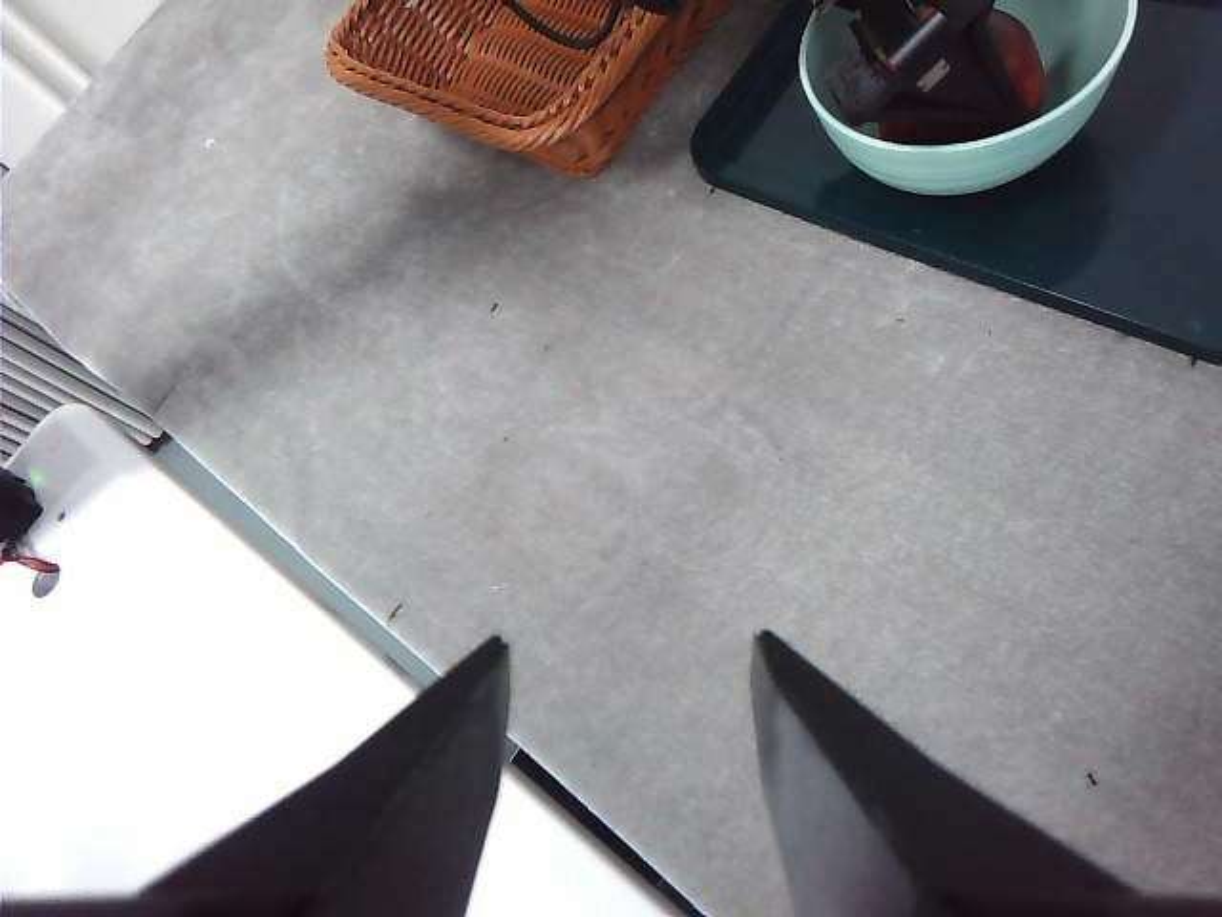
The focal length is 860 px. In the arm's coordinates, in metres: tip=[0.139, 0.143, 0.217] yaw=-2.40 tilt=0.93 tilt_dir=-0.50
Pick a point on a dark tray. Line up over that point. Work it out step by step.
Dark tray: at (1104, 237)
Spot straight below the gripper: (862, 813)
Offset right in the image ≈ 0.116 m
Offset up in the image ≈ 0.201 m
Image right, in the arm's axes = (cos(yaw), sin(yaw)) = (cos(-2.40), sin(-2.40)) = (-0.737, -0.675)
Image up, in the arm's axes = (-sin(yaw), cos(yaw)) = (0.675, -0.737)
Move = offset right * image right + offset up * image up = 0.116 * (-0.737, -0.675) + 0.201 * (0.675, -0.737) = (0.050, -0.226) m
Target = tip + move = (0.139, 0.143) + (0.050, -0.226) = (0.189, -0.083) m
Length of the move = sqrt(0.050^2 + (-0.226)^2) = 0.231 m
Already lined up (within 0.02 m)? 0.231 >= 0.02, so no
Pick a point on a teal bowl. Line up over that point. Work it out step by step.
Teal bowl: at (1083, 37)
Spot straight below the gripper: (862, 813)
Offset right in the image ≈ 0.123 m
Offset up in the image ≈ 0.275 m
Image right, in the arm's axes = (cos(yaw), sin(yaw)) = (cos(-2.40), sin(-2.40)) = (-0.737, -0.675)
Image up, in the arm's axes = (-sin(yaw), cos(yaw)) = (0.675, -0.737)
Move = offset right * image right + offset up * image up = 0.123 * (-0.737, -0.675) + 0.275 * (0.675, -0.737) = (0.095, -0.286) m
Target = tip + move = (0.139, 0.143) + (0.095, -0.286) = (0.234, -0.143) m
Length of the move = sqrt(0.095^2 + (-0.286)^2) = 0.301 m
Already lined up (within 0.02 m)? 0.301 >= 0.02, so no
